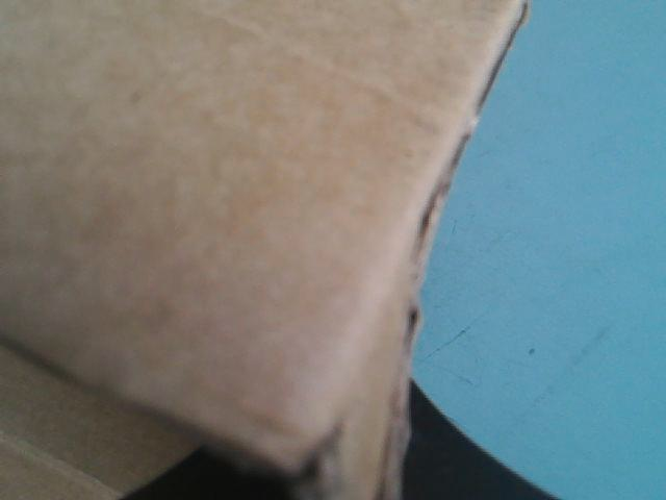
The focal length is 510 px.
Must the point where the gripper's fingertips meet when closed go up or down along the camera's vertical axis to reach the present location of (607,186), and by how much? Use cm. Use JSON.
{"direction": "up", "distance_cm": 5.2}

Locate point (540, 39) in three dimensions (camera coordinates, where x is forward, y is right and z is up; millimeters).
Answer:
(268, 108, 97)

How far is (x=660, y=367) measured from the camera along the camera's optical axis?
0.879 feet

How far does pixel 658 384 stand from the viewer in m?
0.268

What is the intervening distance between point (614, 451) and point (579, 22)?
0.222 metres

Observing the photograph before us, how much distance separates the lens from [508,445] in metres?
0.267

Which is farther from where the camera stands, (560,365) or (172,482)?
(560,365)

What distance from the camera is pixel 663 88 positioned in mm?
271

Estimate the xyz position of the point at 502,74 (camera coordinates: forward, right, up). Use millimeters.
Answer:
(269, 88, 79)

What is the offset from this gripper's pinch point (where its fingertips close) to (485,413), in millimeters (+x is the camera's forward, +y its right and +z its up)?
(144, 78, -64)

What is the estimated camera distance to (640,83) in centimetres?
27.0

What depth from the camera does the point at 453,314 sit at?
0.268 m

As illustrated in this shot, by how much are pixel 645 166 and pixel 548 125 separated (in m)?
0.055

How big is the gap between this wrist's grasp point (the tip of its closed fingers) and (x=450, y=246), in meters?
0.159

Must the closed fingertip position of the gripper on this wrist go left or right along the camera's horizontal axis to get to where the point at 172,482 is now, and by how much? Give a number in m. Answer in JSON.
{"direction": "left", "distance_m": 0.020}

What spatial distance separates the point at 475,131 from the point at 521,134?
24 mm

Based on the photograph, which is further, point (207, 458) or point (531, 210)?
point (531, 210)

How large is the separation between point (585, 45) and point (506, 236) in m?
0.107

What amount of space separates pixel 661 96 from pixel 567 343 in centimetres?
13.8

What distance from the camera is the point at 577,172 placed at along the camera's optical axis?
270 millimetres

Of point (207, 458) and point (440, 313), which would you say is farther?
point (440, 313)

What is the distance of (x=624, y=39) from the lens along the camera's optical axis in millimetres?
269

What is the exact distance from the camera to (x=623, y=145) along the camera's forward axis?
0.270 m

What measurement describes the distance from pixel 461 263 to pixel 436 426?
19.6cm

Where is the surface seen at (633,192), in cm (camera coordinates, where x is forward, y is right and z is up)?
(27.0, 15.7, 1.8)
